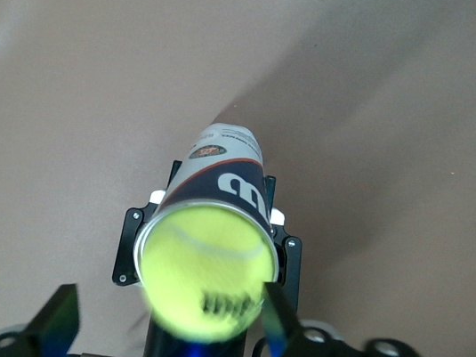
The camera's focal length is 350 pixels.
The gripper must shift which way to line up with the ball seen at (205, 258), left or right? Right!
